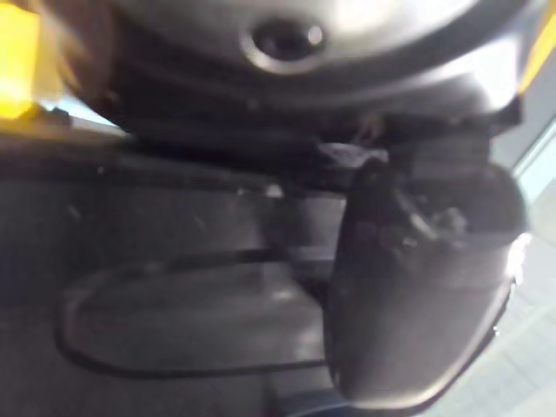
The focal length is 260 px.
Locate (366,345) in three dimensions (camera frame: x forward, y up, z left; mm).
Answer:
(49, -23, -14)

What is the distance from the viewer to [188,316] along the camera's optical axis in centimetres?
6.5

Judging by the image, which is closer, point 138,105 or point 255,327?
point 138,105

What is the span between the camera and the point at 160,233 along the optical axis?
6.0 cm

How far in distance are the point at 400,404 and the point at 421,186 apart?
44 mm

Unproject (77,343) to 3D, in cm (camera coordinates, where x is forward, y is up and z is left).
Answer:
(5.9, -2.8, 4.9)

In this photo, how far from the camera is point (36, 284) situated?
5.5cm

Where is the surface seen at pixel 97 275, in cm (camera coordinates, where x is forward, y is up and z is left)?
(5.9, -1.2, 4.4)

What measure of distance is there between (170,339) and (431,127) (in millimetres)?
73

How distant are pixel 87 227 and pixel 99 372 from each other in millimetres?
34

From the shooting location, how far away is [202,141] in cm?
5.4

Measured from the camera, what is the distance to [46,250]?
0.055m

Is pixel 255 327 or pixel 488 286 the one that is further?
pixel 255 327

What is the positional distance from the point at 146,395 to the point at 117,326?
19 mm

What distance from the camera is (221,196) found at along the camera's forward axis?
6.3 centimetres

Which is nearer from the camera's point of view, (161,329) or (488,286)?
(488,286)

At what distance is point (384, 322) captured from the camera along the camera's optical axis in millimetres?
45

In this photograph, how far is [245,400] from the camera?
0.072 metres

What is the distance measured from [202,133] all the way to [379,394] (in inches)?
2.55

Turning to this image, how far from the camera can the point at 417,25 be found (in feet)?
0.124
